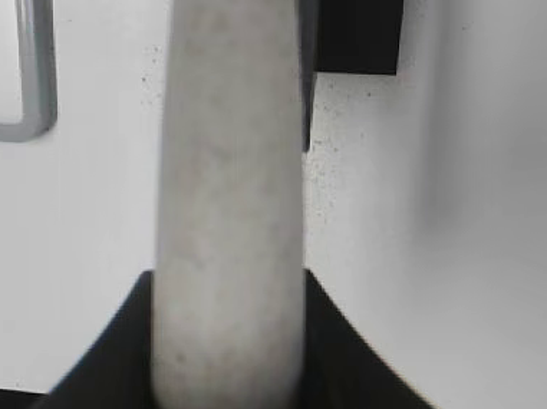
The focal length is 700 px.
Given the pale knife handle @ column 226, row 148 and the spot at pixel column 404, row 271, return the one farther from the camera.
the spot at pixel column 404, row 271
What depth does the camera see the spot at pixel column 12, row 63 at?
27.3 centimetres
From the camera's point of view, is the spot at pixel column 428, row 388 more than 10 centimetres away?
yes
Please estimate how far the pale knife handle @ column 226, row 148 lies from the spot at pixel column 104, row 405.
3.3 centimetres
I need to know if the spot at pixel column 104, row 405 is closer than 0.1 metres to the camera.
yes
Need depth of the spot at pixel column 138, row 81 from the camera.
27.8 centimetres
